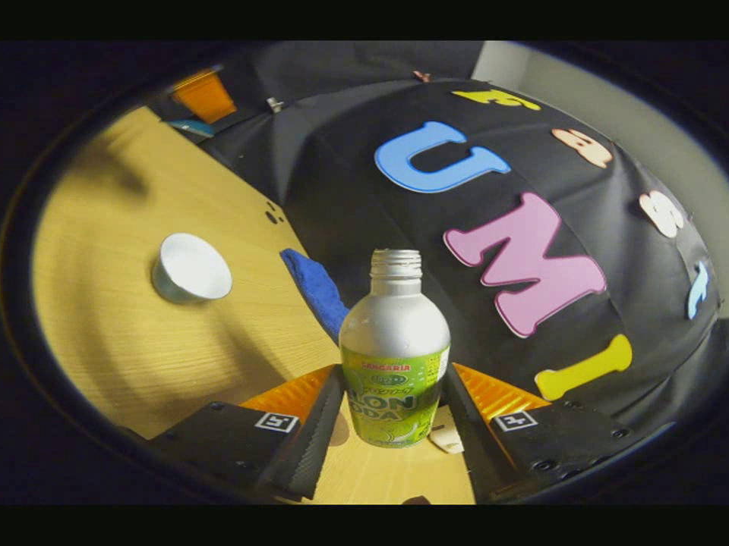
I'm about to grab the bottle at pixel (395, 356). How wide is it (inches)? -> about 2.2 in
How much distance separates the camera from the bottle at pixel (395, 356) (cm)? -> about 11.3 cm
